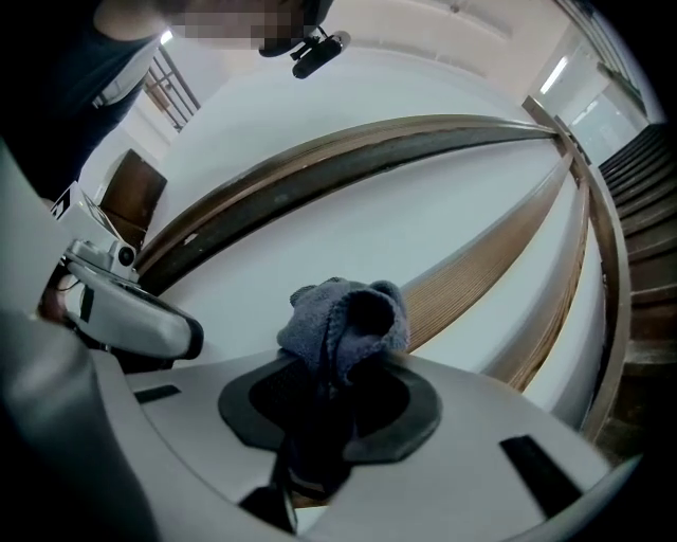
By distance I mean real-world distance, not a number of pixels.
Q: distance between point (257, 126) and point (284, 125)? 6.6 cm
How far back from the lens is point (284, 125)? 28.9 cm
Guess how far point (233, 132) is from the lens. 27.6 cm
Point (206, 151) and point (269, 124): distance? 16.8 cm
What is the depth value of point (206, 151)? 27.2 cm
